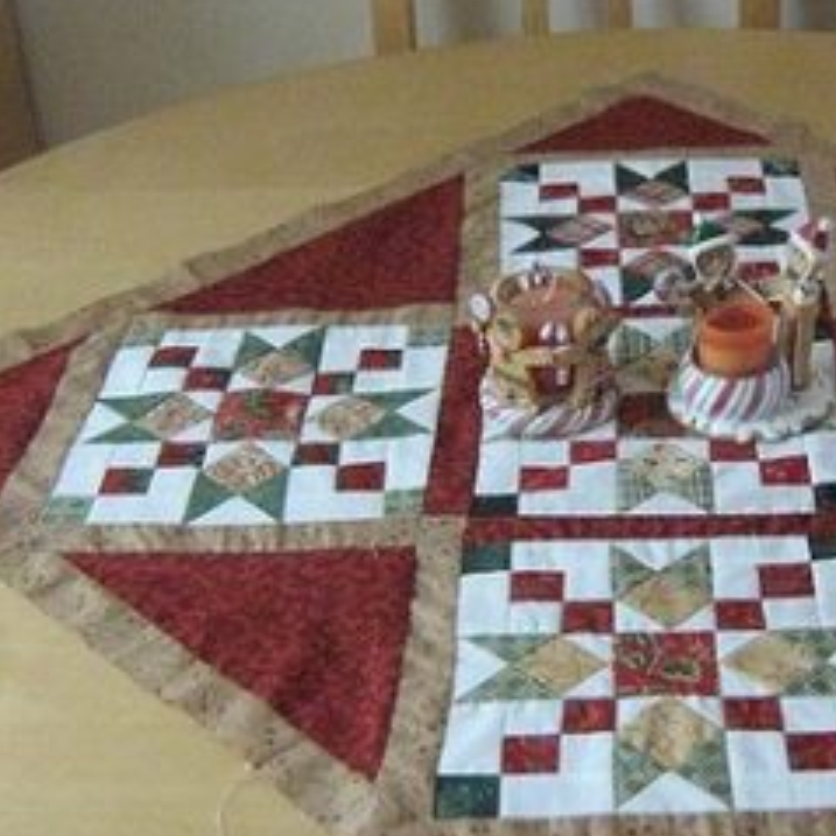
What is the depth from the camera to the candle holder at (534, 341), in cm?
126.4
